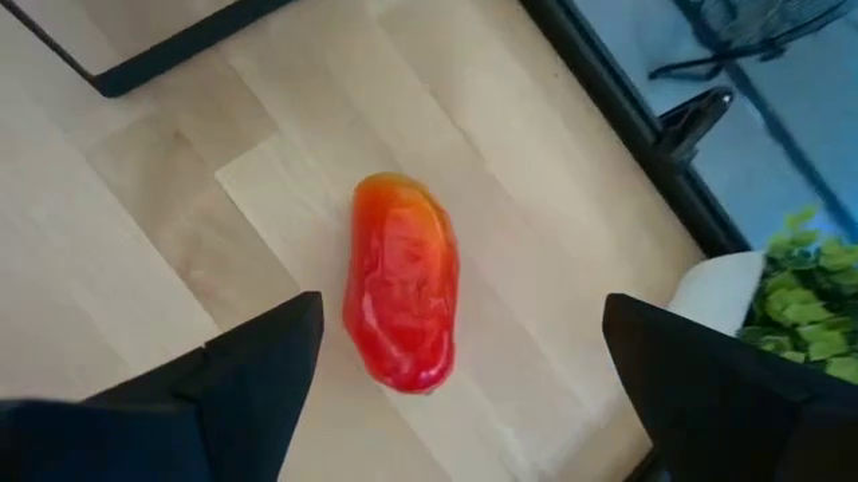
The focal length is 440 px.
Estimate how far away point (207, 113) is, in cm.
25.3
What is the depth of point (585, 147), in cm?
31.1
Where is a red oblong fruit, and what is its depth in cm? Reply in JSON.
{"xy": [401, 280], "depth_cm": 21.5}
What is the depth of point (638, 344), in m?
0.092
